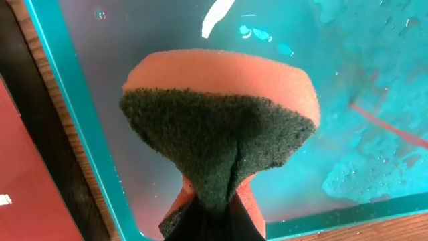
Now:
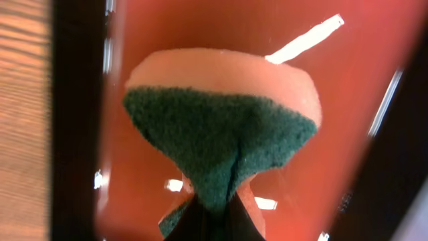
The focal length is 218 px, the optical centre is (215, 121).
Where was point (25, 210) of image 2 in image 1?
out of view
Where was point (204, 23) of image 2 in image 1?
out of view
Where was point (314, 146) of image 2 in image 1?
[37, 169]
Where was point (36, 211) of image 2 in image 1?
out of view
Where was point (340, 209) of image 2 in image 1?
[90, 198]
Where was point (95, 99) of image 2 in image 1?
out of view
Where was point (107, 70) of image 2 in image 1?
out of view
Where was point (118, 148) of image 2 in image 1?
out of view
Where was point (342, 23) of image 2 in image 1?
out of view
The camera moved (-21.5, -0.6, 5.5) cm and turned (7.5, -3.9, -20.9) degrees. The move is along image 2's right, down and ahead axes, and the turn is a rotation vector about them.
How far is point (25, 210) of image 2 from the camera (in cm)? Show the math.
Match in image 1: out of view, so can't triangulate
Depth ≈ 17.1 cm
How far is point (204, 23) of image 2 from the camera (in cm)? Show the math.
Match in image 1: out of view, so can't triangulate
Depth ≈ 12.3 cm
